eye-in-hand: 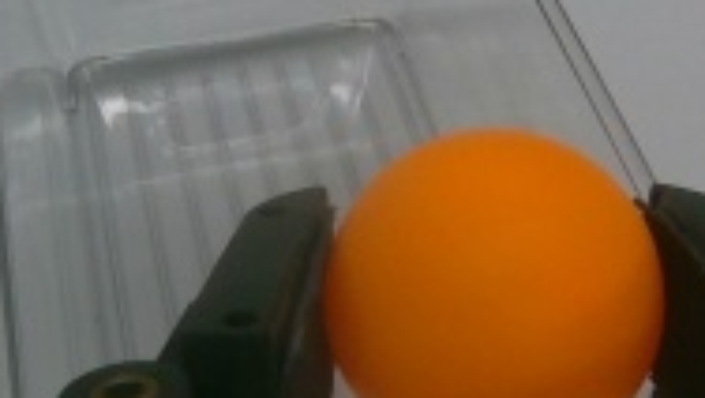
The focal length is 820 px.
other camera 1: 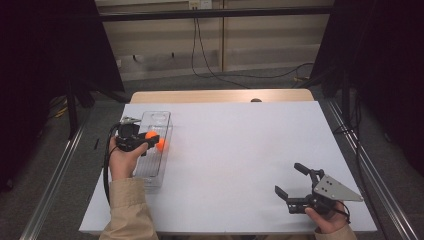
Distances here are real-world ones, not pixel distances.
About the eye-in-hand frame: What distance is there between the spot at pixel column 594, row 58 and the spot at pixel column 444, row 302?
18.6 cm
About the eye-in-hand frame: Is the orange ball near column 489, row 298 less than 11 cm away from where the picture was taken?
Yes
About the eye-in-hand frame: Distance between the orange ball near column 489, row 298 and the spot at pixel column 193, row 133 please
15.6 cm
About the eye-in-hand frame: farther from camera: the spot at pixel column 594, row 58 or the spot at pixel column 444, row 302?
The spot at pixel column 594, row 58
